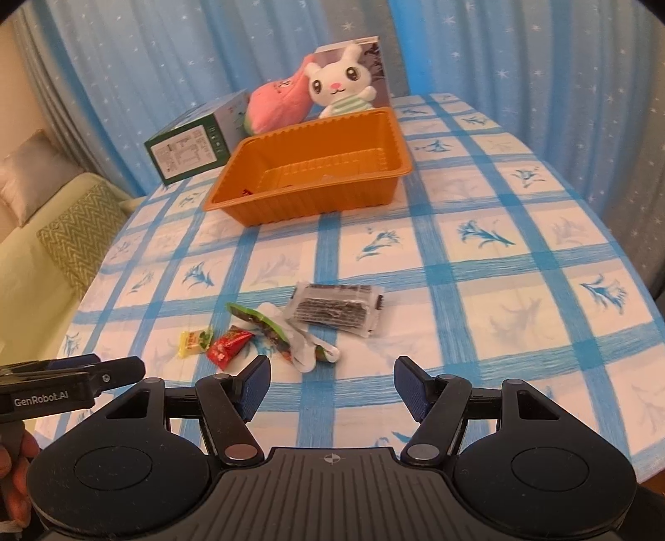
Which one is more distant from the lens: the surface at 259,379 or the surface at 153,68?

The surface at 153,68.

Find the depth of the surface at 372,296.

27.4 centimetres.

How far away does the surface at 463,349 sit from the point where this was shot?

23.6 centimetres.

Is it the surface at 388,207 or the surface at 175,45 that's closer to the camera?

The surface at 388,207.

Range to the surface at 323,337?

28.0 centimetres.

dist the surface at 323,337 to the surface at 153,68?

117.9 centimetres.

